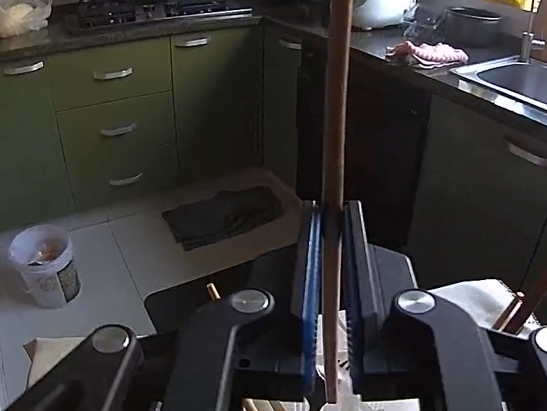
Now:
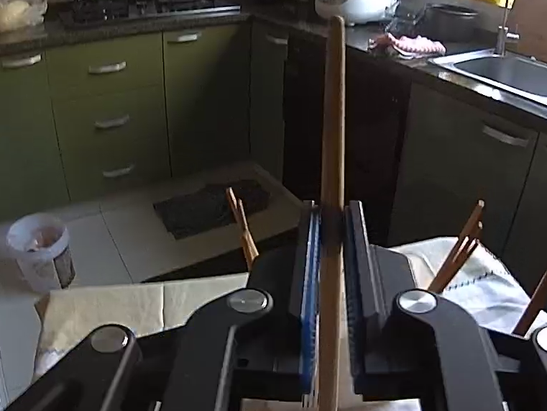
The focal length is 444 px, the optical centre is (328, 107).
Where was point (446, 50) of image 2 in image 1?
[468, 59]
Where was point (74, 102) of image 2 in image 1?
[79, 110]
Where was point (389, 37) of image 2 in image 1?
[409, 44]
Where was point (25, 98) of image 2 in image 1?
[28, 106]
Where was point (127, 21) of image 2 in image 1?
[133, 25]
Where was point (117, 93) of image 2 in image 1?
[123, 100]
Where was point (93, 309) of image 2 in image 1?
hidden
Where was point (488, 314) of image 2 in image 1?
hidden
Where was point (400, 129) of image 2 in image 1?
[419, 143]
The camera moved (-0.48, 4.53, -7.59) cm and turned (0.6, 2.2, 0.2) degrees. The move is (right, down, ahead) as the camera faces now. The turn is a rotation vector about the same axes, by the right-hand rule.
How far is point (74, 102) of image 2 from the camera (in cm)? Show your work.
In image 1: (79, 110)
Lens distortion: too large to triangulate
Depth ≈ 146.0 cm
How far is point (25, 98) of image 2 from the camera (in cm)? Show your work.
In image 1: (28, 106)
Lens distortion: too large to triangulate
Depth ≈ 132.6 cm
